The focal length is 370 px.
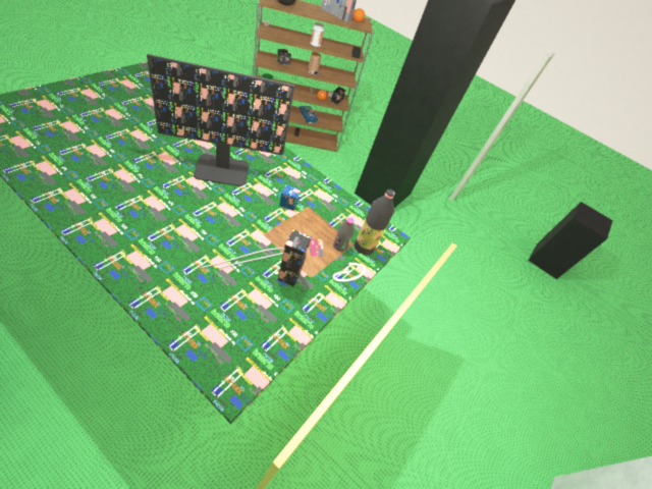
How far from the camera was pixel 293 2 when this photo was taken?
2310 millimetres

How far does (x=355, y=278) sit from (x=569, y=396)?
1.654 meters

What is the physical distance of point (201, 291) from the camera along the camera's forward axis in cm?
122.7

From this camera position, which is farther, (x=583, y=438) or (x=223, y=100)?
(x=583, y=438)

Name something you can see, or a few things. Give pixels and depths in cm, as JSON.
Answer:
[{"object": "box", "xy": [289, 198], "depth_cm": 150.9}, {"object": "bottle", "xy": [344, 235], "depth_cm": 140.2}]

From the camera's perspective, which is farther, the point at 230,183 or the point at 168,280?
the point at 230,183

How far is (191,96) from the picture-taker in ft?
4.417

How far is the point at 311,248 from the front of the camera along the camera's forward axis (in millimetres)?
1452

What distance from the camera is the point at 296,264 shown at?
122.1 cm

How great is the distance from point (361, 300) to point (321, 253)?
2.784 ft

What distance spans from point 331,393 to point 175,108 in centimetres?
115.7

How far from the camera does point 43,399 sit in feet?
5.026

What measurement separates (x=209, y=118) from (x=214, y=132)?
6.4 cm

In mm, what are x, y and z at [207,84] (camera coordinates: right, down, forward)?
(-426, -576, 1312)

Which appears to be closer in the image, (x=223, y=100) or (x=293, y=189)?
(x=223, y=100)

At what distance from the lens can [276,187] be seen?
1627 millimetres

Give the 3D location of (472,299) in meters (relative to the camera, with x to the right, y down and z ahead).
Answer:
(0.963, 0.359, 2.408)

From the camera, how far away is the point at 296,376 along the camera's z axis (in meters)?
1.830
